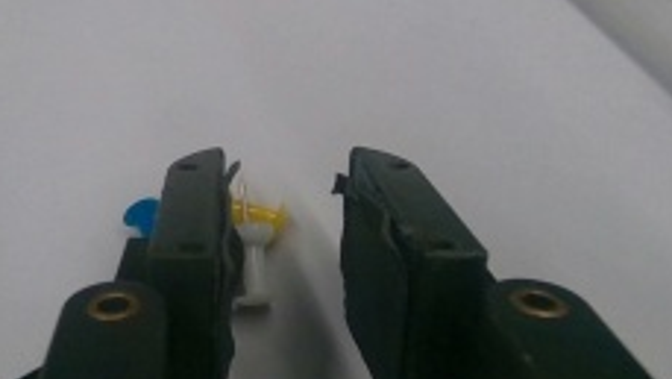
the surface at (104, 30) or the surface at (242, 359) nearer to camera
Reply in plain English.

Between the surface at (104, 30) and the surface at (242, 359), the lens is nearest to the surface at (242, 359).

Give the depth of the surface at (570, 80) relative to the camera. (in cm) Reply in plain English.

From the viewpoint of this photo, the surface at (570, 80) is 14.1 centimetres away.

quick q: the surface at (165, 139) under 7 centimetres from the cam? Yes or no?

No.

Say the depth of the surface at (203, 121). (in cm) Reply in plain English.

The surface at (203, 121) sits 12.9 centimetres from the camera.

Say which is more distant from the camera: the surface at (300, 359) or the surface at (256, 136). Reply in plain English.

From the camera's viewpoint, the farther of the surface at (300, 359) and the surface at (256, 136) is the surface at (256, 136).

